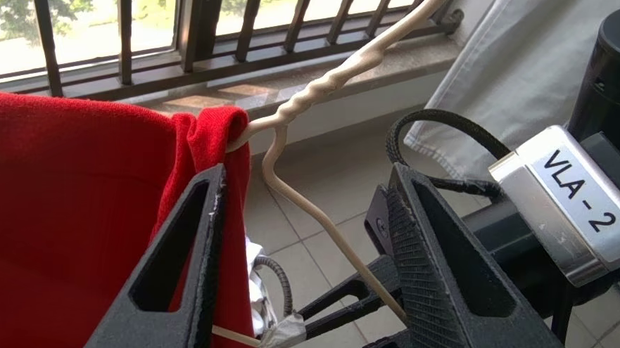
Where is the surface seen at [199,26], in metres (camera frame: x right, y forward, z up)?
(-0.224, 0.915, 0.296)

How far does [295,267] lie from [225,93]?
46.1 centimetres

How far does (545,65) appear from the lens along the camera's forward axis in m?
0.718

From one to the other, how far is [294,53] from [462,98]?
1.416 ft

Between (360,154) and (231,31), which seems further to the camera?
(360,154)

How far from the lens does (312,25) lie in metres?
1.177

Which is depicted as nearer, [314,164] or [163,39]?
[163,39]

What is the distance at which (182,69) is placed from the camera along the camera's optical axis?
94.3cm

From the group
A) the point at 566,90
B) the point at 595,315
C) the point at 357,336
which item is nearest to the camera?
the point at 566,90

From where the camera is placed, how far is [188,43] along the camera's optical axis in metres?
0.902

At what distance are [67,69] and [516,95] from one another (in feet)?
2.636

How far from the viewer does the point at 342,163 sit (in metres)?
1.401

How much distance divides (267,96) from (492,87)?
1.588 ft

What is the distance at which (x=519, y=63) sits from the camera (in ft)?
2.472

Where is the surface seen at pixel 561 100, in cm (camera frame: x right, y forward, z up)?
(36.2, 70.0, 10.5)

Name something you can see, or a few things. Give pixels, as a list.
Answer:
- red garment (6,220)
- hanger (309,96)

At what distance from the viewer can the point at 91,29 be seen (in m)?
0.817

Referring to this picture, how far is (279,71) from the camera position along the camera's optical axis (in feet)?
3.695
